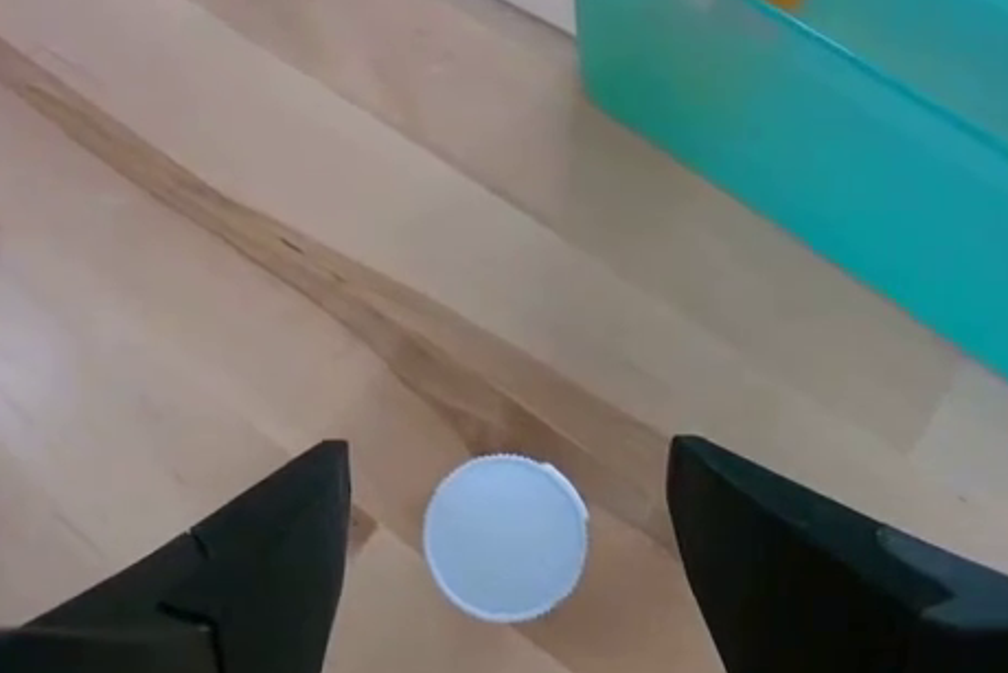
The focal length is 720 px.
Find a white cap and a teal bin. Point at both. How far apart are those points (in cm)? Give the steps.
White cap: pixel (509, 516), depth ≈ 11.3 cm
Teal bin: pixel (928, 119), depth ≈ 12.4 cm
Gap across the image ≈ 10.0 cm
Depth gap = 12.4 - 11.3 = 1.1 cm
Distance = √(gap across the image² + depth gap²) = √(10.0² + 1.1²) = 10.1 cm
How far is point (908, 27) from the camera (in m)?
0.204
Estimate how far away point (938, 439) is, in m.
0.170
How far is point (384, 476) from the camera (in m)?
0.176
